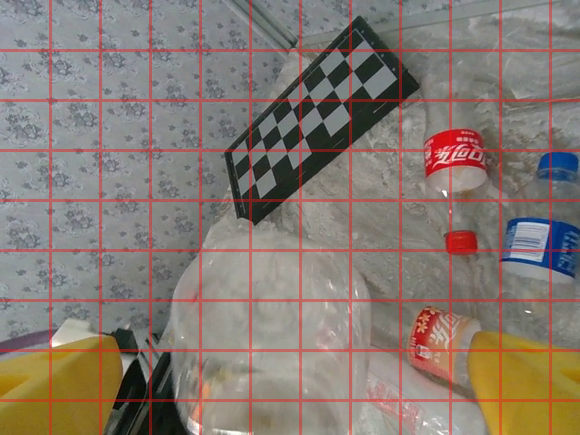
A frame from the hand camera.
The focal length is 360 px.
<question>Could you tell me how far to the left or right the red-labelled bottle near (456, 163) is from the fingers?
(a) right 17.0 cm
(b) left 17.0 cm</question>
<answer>a</answer>
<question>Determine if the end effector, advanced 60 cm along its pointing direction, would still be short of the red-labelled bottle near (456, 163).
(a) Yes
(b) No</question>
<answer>b</answer>
